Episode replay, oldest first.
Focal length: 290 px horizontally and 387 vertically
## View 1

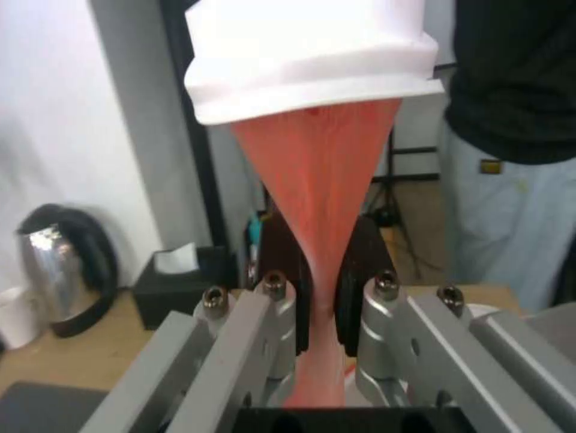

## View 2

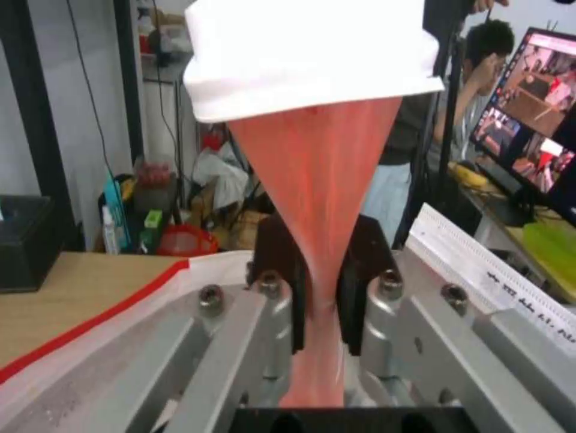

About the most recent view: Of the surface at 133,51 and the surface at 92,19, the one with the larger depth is the surface at 133,51.
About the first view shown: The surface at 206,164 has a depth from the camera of 776 millimetres.
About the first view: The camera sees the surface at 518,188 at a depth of 748 millimetres.
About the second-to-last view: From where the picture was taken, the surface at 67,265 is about 678 millimetres away.
